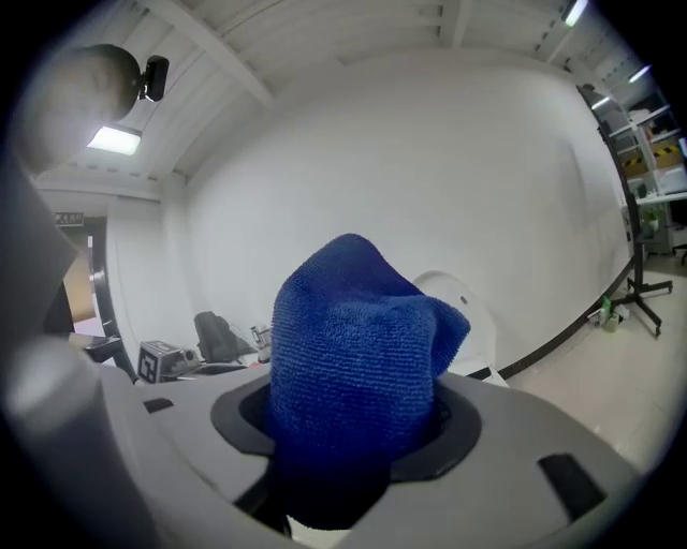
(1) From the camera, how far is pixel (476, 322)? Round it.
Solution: 65 cm
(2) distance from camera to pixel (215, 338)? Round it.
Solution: 90 cm
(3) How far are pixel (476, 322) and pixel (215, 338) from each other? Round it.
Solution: 157 cm
